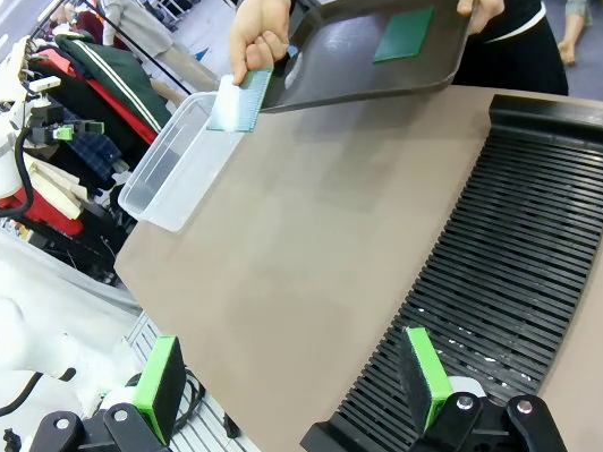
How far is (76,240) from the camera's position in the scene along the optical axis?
6.756 feet

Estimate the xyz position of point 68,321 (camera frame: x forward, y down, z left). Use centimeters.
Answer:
(178.6, 48.0, 116.6)

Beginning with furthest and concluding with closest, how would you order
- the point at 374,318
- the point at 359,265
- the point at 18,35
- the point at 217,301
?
the point at 18,35
the point at 217,301
the point at 359,265
the point at 374,318

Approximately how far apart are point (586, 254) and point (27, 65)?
2.111 meters

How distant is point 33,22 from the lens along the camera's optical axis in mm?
4976

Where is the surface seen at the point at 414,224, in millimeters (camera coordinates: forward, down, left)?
(514, -1, -145)

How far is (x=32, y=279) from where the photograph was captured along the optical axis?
1.648 metres

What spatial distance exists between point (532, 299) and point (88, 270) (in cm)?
272.7

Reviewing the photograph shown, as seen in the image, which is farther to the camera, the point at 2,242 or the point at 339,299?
the point at 2,242

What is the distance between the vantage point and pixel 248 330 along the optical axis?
598 millimetres

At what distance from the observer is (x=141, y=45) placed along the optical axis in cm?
291.7

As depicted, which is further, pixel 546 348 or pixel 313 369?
pixel 313 369

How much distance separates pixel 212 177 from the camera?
874 mm

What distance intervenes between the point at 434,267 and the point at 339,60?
0.400m

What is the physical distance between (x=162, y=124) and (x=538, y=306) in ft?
6.092

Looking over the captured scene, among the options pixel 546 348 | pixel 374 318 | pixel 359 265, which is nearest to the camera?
pixel 546 348

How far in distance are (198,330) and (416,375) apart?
60.8cm

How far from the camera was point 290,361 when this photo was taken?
52.0 cm

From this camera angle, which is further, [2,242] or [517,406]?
[2,242]

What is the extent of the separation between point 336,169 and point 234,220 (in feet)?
0.739

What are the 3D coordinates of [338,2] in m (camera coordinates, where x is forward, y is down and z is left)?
(0.727, -0.442, -0.076)

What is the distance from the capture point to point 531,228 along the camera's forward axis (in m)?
0.391

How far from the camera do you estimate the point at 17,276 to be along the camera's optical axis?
1574 mm
